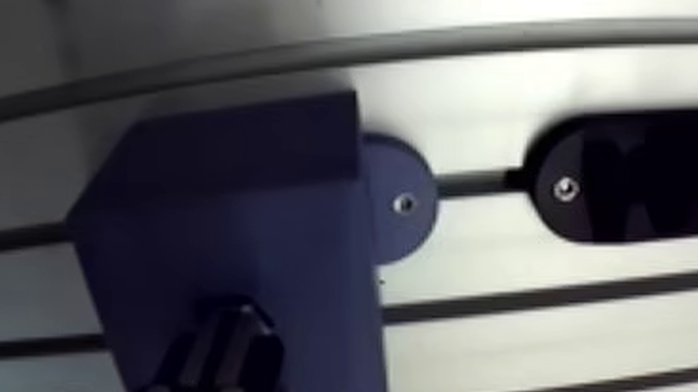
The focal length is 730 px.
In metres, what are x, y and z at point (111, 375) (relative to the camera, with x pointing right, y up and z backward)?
(-0.099, -0.073, -0.284)

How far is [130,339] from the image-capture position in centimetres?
18.6

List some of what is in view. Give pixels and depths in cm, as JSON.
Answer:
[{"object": "bolt", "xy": [565, 191], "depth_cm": 23.6}]

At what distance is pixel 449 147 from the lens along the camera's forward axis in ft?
0.785

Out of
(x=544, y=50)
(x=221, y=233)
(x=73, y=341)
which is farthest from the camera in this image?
(x=73, y=341)

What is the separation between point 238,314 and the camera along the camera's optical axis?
17.5cm

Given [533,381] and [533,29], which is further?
[533,381]

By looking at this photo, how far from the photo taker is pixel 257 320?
17.6cm

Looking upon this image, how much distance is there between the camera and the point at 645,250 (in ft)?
0.838

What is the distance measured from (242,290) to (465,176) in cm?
10.3

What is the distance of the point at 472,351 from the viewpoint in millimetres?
276

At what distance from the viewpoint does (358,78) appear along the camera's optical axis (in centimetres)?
23.0

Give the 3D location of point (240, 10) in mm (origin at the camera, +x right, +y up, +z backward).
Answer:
(-33, 58, -220)

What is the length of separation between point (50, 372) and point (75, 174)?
96 millimetres

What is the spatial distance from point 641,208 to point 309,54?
0.385 feet

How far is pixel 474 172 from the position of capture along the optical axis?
25.2 cm

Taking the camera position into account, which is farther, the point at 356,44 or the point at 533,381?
the point at 533,381

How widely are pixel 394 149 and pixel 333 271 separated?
0.218 feet
